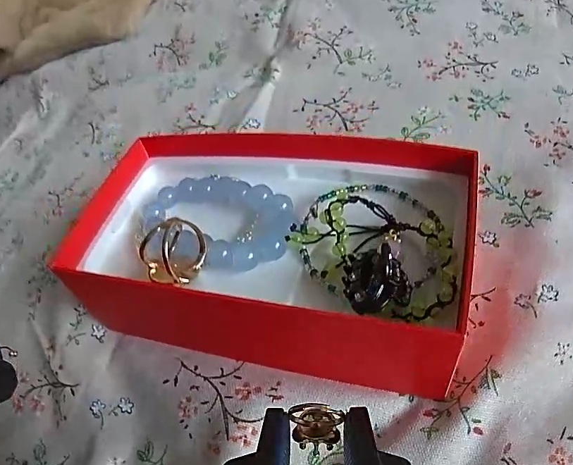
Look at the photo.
Q1. If I drew a straight line from the surface at column 133, row 3 to the surface at column 74, row 234, how long would it be? In mm, please. Answer in JSON.
A1. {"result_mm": 385}

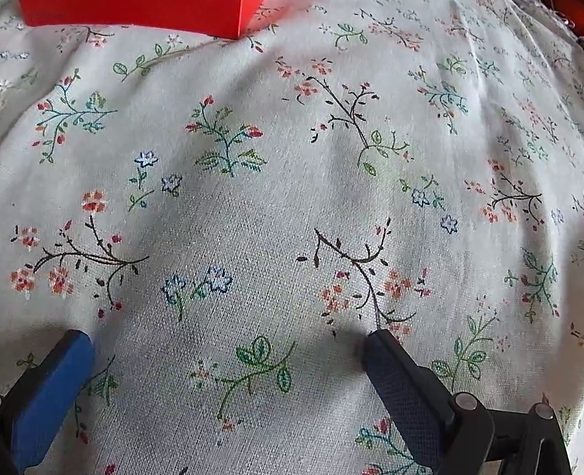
Q2. If I drew a straight line from the surface at column 138, row 123 to the surface at column 440, row 11, how long would it be? In mm, please. Answer in JSON.
A2. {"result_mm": 306}

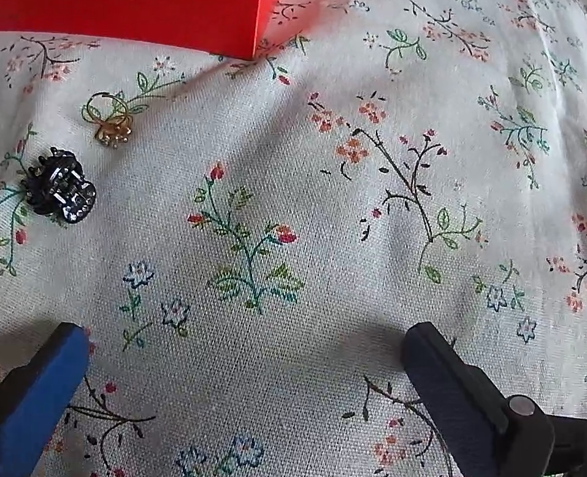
Q3. If I drew a straight line from the surface at column 527, row 316 to the surface at column 261, row 1, how long would it be? In mm, please. Answer in JSON.
A3. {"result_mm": 156}

